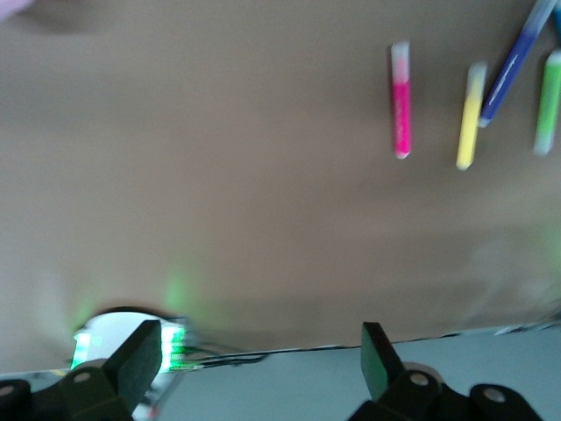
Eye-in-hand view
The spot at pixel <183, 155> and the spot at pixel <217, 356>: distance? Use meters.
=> ~0.546 meters.
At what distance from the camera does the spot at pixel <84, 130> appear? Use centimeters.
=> ~34.3 centimeters.
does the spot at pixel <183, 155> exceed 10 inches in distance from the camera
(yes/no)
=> Yes.
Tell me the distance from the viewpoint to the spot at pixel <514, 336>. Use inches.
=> ~33.0 inches.
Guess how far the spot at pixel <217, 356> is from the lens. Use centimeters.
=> ~76.1 centimeters.
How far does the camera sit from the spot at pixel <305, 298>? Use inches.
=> ~24.5 inches.
